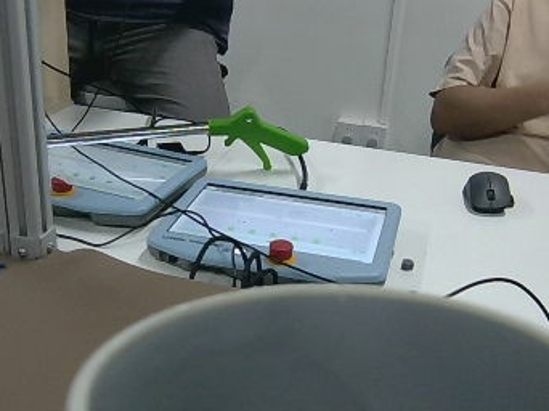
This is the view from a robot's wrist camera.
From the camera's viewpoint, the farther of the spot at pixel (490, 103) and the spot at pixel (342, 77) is the spot at pixel (342, 77).
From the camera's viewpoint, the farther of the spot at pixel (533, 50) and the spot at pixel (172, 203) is the spot at pixel (533, 50).
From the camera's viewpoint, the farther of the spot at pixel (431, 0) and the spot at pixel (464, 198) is the spot at pixel (431, 0).
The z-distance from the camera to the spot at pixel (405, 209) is 1.10 m.
